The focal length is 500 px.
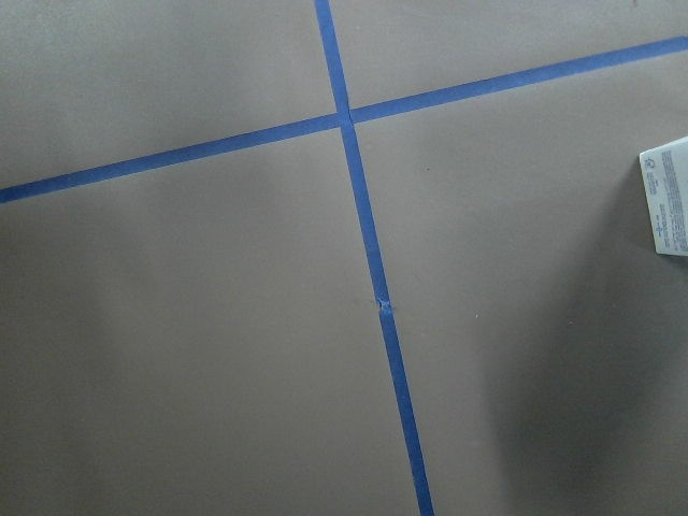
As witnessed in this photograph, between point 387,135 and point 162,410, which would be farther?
point 162,410

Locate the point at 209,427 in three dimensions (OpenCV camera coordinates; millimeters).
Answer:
(-103, 126, 380)

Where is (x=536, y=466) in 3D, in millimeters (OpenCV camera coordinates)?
(142, 152, 370)

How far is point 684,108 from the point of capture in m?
0.346

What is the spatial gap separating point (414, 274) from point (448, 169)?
79mm

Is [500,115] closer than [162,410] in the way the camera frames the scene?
Yes

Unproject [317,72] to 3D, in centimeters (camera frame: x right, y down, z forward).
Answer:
(-1.9, -13.5, 35.7)

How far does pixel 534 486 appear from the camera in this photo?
0.371 m

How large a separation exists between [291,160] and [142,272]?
5.50 inches

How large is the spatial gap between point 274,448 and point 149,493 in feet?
0.344

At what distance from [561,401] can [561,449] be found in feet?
0.120

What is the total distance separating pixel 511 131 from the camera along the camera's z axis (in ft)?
1.159

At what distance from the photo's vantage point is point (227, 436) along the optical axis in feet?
1.246

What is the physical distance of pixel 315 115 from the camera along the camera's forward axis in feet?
1.179

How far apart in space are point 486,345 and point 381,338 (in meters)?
0.077

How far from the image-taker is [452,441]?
1.219 ft

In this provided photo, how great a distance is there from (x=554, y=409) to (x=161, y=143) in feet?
1.139

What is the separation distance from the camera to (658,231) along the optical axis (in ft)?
1.129

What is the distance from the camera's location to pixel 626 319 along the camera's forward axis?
359 mm

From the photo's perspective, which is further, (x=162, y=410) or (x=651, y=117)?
(x=162, y=410)

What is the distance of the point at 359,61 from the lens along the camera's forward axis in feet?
1.166
